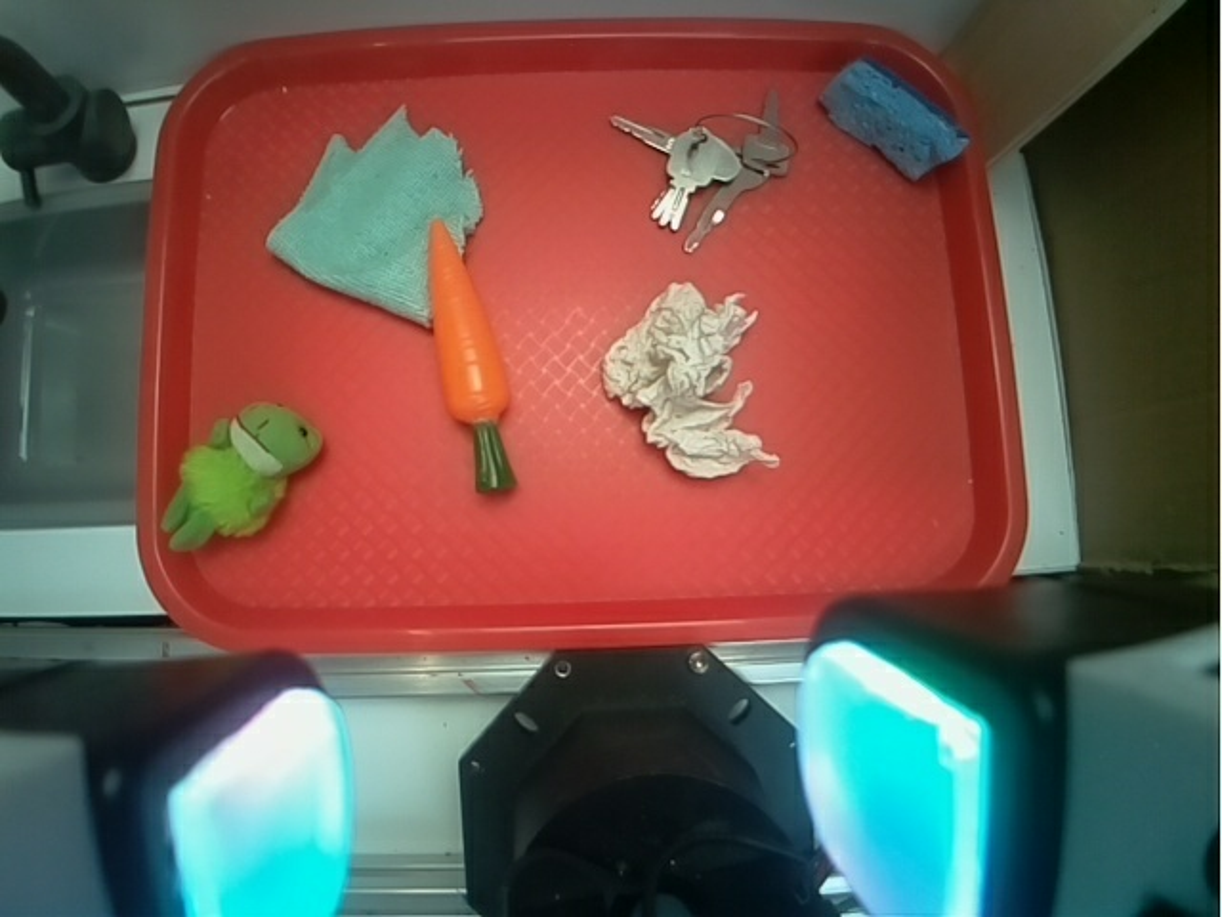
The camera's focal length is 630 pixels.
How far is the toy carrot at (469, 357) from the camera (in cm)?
28.3
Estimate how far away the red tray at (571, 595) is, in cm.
29.3
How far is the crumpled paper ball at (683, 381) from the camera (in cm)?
27.5
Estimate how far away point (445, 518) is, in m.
0.29
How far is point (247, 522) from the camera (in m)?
0.26
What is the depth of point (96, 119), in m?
0.28
